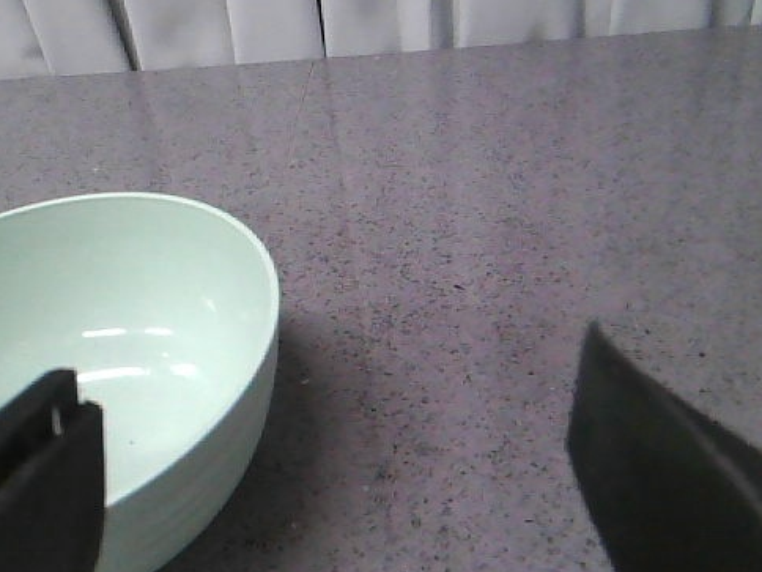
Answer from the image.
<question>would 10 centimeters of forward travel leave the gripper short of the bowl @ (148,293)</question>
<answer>yes</answer>
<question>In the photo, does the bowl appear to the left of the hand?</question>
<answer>yes</answer>
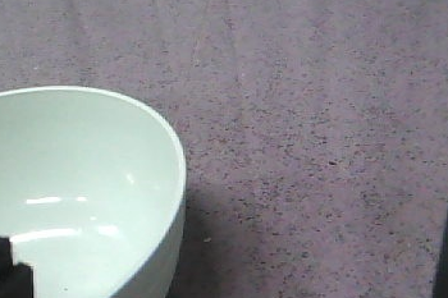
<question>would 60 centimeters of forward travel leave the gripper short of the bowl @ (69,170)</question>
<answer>no</answer>
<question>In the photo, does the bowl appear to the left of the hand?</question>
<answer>yes</answer>
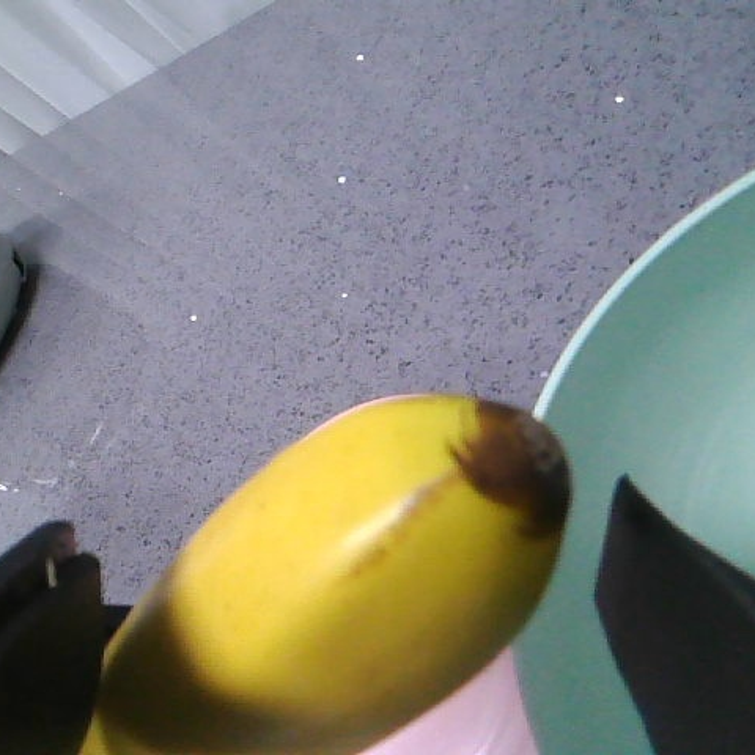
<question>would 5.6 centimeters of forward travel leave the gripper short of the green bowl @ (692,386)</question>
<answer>yes</answer>
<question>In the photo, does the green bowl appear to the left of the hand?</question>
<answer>no</answer>
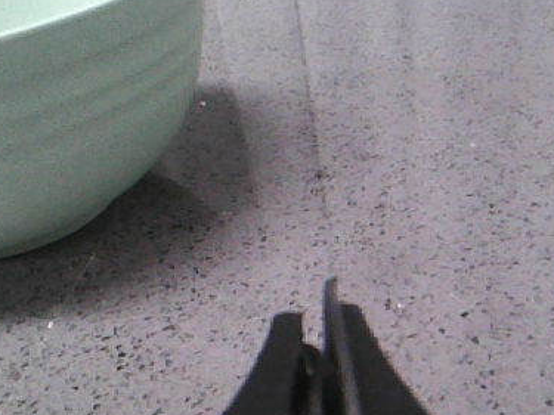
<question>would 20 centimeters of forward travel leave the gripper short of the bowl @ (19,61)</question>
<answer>no</answer>
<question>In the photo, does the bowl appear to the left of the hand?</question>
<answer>yes</answer>
